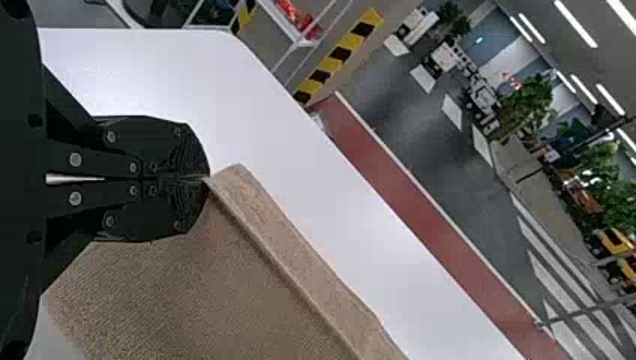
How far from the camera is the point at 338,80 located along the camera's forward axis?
95.13 inches

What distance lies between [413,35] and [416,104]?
3667 millimetres

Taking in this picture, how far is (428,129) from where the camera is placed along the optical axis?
14.863 ft

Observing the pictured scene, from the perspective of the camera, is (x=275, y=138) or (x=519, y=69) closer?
(x=275, y=138)

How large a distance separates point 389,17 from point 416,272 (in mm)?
1905

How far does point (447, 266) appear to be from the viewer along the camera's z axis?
2.452 m

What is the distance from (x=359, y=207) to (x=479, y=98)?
8.634 meters

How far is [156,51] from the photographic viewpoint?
0.355 meters

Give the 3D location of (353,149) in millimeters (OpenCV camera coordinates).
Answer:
(272, -228, 2524)

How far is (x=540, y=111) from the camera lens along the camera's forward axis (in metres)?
7.107

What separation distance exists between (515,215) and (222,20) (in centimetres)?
496.7

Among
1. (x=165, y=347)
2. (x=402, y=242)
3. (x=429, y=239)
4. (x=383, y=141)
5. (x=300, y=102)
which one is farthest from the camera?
(x=383, y=141)

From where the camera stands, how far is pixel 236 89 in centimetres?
41.7

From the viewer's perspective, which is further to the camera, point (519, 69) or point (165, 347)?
point (519, 69)

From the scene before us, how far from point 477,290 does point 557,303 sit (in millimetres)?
2061

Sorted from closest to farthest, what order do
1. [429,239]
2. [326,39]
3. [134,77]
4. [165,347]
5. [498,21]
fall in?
[165,347]
[134,77]
[326,39]
[429,239]
[498,21]

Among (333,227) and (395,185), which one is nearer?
(333,227)

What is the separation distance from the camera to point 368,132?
294.3 cm

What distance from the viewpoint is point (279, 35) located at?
2.026 metres

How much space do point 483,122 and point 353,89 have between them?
5665mm

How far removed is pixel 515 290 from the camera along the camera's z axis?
10.281 ft

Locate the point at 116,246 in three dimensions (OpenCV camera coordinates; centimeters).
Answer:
(-13.0, 4.4, 20.8)

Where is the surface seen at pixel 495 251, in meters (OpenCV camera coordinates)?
(1.898, 0.776, 3.448)
